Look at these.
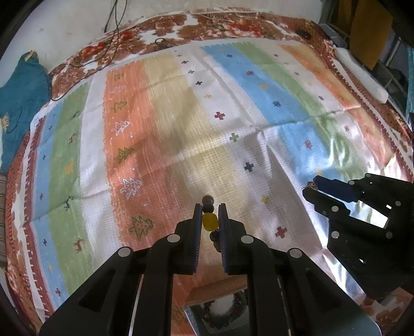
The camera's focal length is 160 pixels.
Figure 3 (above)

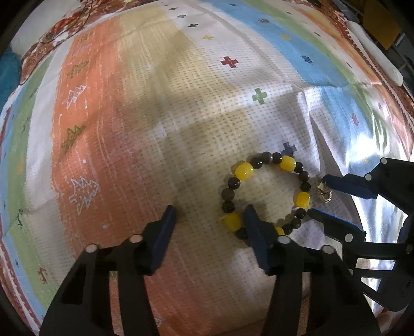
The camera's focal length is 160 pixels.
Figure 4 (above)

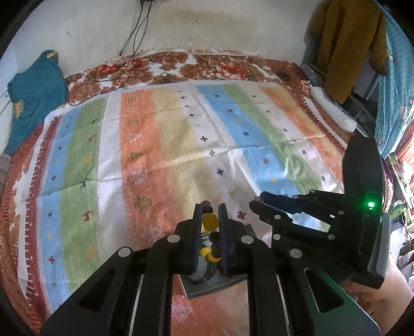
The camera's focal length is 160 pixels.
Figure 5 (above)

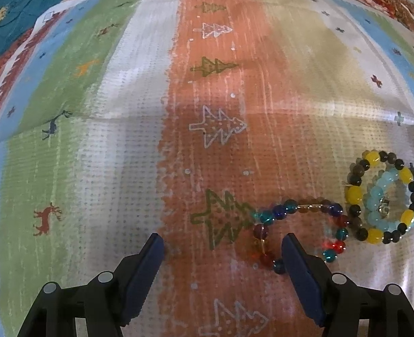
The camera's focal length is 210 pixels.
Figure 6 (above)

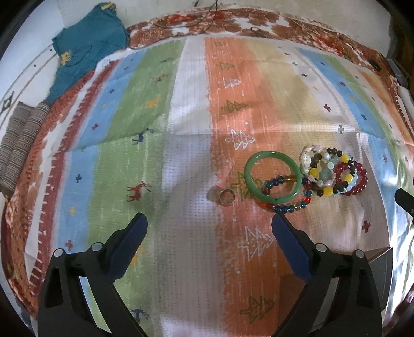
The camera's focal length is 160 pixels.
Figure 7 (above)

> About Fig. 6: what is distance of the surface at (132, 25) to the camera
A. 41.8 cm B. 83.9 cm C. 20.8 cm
C
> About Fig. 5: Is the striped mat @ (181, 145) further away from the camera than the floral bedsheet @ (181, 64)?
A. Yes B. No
B
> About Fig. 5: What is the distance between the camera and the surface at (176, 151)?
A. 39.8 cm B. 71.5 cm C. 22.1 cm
A
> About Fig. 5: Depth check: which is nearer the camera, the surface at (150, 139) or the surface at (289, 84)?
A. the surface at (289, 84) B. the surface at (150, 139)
B
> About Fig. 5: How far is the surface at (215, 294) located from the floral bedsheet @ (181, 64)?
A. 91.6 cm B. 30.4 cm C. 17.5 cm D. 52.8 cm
A
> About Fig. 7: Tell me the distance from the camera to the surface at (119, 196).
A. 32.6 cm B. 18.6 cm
B
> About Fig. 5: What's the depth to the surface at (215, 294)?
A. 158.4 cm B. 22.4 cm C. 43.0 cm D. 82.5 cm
B
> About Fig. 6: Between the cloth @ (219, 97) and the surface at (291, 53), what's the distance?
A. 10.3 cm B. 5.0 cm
A
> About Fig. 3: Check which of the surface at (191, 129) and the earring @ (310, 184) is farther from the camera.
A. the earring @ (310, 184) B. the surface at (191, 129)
B
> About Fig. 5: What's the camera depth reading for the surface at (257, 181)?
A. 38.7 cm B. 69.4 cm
A
